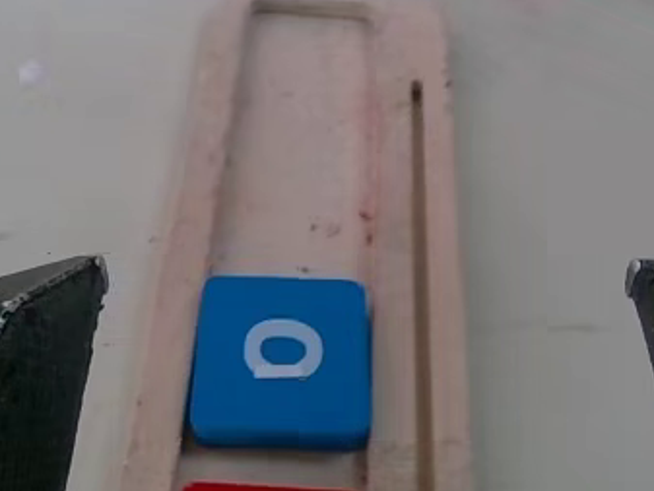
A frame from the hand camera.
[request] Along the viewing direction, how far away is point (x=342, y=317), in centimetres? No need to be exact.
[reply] 14 centimetres
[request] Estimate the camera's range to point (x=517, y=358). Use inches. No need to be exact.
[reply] 6 inches
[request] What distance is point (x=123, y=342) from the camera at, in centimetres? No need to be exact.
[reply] 14 centimetres
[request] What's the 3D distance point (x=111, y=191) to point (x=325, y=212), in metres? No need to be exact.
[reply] 0.04 metres
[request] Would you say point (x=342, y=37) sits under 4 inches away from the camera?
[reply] nope
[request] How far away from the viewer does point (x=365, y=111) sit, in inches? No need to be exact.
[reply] 7 inches
